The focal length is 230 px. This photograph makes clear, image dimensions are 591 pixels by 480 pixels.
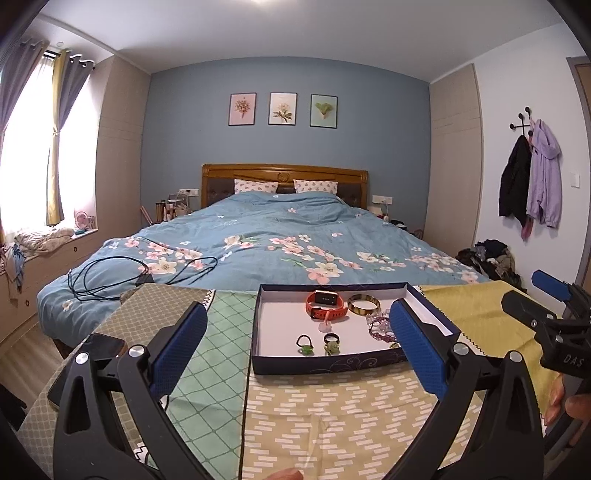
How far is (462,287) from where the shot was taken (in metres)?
0.441

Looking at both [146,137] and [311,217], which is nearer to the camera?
[311,217]

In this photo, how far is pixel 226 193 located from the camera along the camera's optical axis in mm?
2302

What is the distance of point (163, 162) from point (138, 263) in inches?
85.56

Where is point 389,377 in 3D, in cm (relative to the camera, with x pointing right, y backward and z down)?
(11.3, -22.7, 17.4)

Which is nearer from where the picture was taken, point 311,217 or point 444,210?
point 311,217

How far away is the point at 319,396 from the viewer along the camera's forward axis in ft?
0.675

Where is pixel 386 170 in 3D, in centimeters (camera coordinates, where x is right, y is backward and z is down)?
(102.7, -242.1, -77.8)

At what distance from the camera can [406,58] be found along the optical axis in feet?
5.607

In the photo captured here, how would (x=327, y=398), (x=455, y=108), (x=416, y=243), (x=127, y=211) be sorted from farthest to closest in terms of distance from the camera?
1. (x=127, y=211)
2. (x=455, y=108)
3. (x=416, y=243)
4. (x=327, y=398)

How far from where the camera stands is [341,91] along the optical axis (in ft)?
7.150

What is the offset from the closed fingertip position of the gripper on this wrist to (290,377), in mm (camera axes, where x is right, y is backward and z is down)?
(-9, -102, 130)

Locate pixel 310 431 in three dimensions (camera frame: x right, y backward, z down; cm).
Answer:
(1.2, -15.8, 18.5)

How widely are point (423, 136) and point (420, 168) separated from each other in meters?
0.419

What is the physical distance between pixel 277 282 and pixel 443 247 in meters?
2.296

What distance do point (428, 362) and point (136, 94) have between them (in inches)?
126.10

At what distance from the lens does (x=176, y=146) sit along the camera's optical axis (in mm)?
2261

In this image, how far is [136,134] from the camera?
2043 mm

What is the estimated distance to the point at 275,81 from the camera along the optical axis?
6.976 feet

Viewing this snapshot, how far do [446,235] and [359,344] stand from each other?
2.415 metres

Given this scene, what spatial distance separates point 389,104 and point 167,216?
2.850m

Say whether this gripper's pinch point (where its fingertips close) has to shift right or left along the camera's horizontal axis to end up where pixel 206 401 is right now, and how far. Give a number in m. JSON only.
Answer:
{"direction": "left", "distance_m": 0.096}

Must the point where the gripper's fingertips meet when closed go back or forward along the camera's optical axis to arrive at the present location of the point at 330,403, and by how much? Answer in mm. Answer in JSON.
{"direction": "forward", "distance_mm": 65}

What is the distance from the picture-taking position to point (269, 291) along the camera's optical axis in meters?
0.404

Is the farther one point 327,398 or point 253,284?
point 253,284

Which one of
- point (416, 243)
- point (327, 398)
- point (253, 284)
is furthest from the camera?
point (416, 243)

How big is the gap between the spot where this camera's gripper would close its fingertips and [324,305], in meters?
0.284
